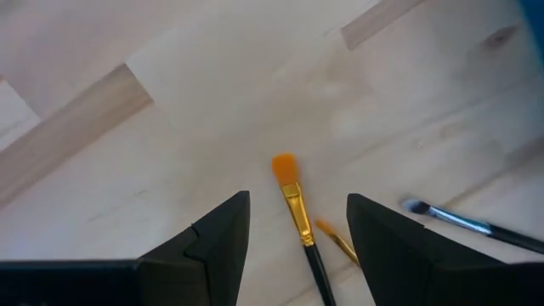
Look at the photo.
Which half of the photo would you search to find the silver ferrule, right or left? Right
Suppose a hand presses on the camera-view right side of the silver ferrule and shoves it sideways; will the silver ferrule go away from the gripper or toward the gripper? Toward the gripper
